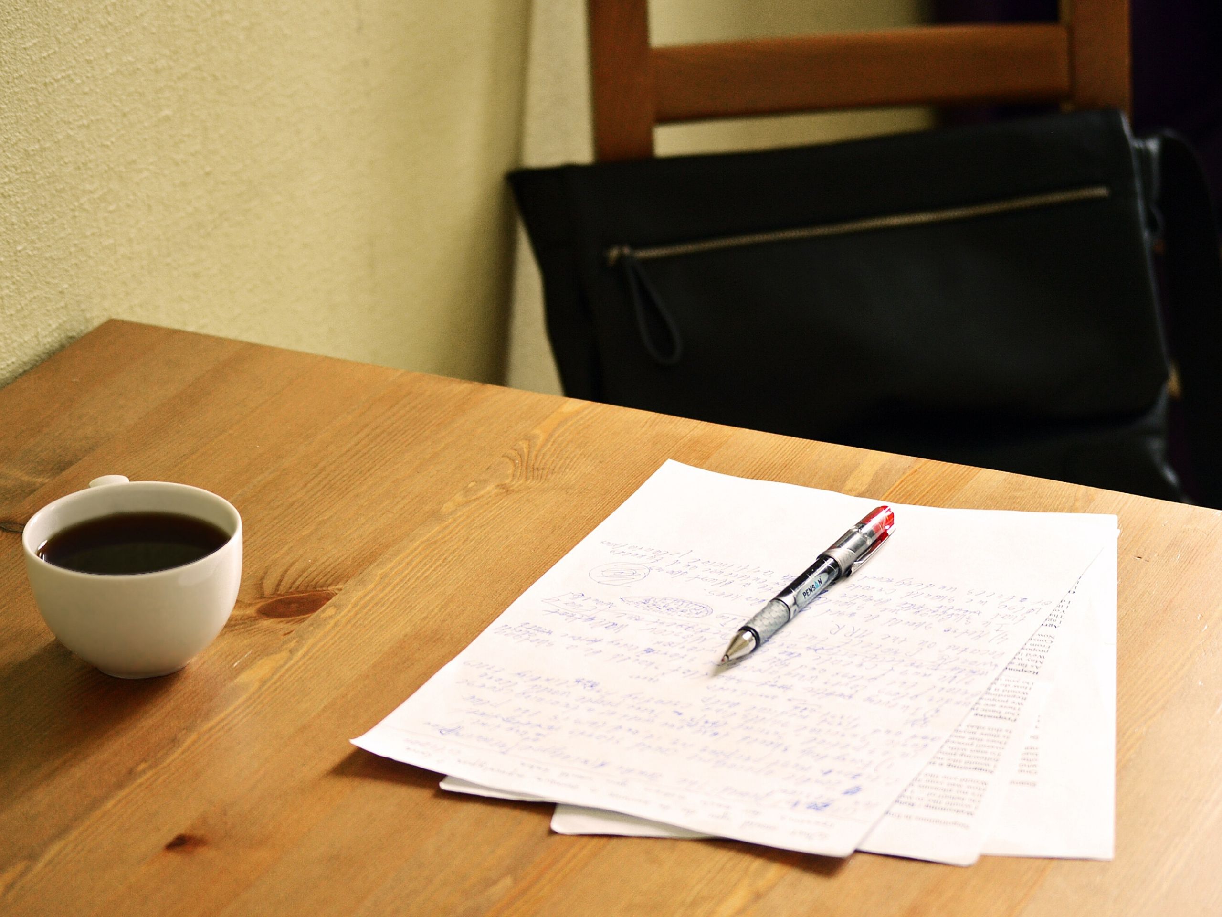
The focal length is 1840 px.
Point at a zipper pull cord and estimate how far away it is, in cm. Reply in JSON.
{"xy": [650, 313], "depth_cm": 130.2}
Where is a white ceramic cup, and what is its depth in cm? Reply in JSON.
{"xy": [136, 599], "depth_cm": 71.6}
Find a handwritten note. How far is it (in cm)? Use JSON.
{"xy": [764, 713], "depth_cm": 71.7}
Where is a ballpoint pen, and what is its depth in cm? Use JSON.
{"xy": [814, 581], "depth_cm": 78.1}
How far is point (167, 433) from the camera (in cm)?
93.0
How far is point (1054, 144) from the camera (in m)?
1.370
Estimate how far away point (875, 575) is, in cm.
79.6
